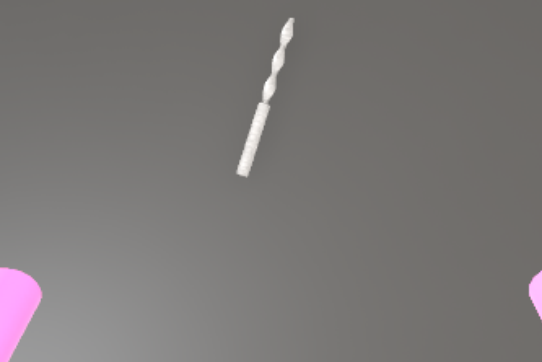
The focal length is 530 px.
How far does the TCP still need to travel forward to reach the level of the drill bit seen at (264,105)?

Looks like 9.2 centimeters.

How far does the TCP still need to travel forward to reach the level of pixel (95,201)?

Looks like 8.0 centimeters.

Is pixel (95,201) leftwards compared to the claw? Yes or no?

Yes.

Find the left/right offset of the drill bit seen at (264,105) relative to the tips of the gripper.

0.9 centimeters left to line up with the drill bit seen at (264,105).

